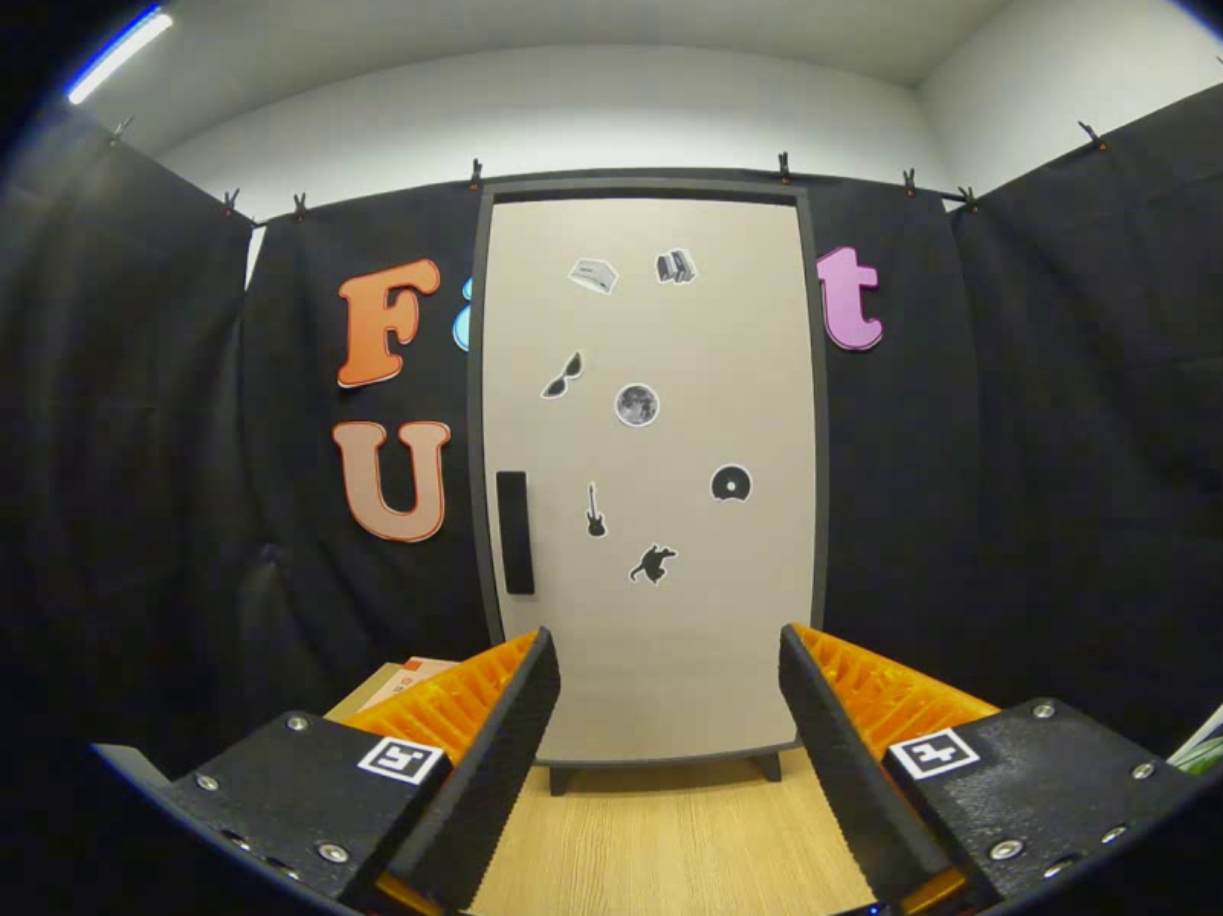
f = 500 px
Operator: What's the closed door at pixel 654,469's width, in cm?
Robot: 36.2 centimetres
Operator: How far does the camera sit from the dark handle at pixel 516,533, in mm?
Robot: 488 millimetres
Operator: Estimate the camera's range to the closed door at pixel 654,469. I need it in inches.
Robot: 20.7 inches
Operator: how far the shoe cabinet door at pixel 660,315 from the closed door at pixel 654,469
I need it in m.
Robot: 0.191 metres
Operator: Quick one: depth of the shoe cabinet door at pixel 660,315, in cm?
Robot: 53.2 centimetres
